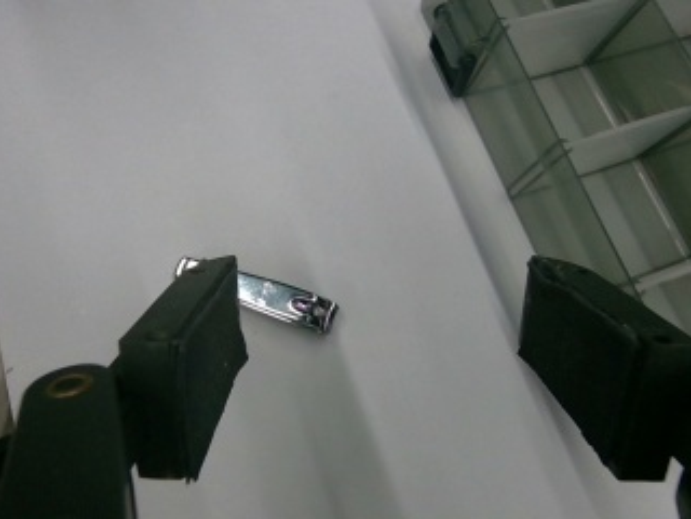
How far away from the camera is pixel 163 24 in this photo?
19.3cm

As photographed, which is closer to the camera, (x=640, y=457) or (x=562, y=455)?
(x=640, y=457)

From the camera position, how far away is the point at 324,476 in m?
0.153

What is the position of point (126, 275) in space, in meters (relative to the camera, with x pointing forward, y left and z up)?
(0.164, 0.077, -0.006)

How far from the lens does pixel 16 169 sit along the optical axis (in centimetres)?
16.9

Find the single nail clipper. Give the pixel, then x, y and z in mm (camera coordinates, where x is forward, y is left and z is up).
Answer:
(264, 295), at (161, 28, -12)

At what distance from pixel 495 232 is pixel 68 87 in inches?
6.93

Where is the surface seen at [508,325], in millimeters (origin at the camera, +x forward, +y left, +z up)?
(175, -61, -24)

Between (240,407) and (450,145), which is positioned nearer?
(240,407)

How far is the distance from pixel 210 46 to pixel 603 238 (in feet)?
0.540

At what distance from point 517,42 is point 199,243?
13.7 cm

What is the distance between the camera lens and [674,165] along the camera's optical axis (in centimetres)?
18.4

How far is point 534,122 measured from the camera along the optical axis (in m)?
0.157

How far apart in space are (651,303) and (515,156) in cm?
7.9

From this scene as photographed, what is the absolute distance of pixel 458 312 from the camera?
0.570ft

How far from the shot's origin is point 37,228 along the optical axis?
6.48 inches

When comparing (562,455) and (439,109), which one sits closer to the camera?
(562,455)

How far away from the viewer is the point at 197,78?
0.188 metres
